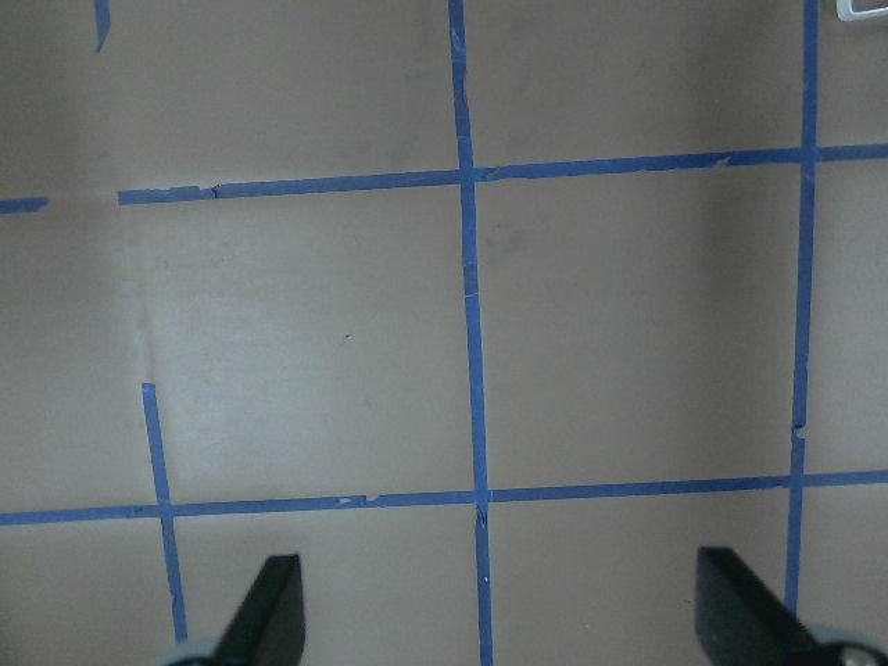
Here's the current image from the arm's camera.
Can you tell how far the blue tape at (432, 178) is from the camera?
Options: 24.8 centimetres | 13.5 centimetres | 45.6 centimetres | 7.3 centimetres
45.6 centimetres
